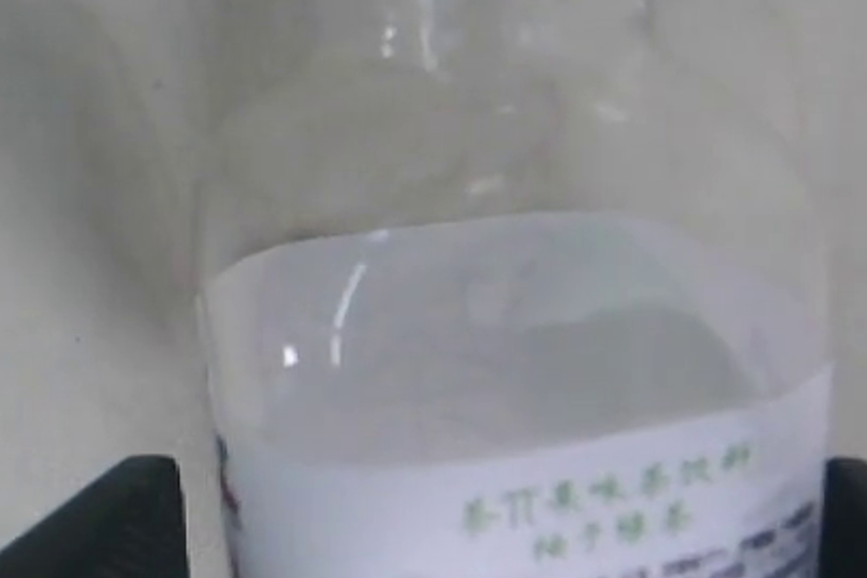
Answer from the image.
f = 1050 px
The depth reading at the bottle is 3.5 inches.
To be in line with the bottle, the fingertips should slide 0.2 inches right.
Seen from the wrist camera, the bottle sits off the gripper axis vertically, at 1.1 inches up.
